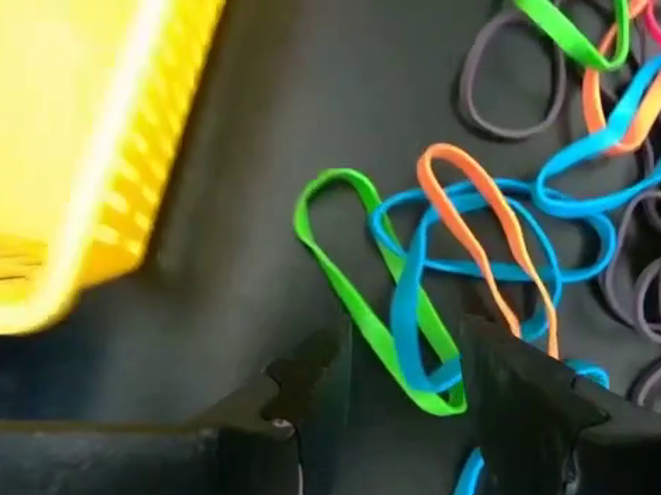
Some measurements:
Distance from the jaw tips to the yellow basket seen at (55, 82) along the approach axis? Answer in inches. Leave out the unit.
1.7
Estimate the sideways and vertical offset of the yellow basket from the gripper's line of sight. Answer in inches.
left by 3.9, then up by 2.3
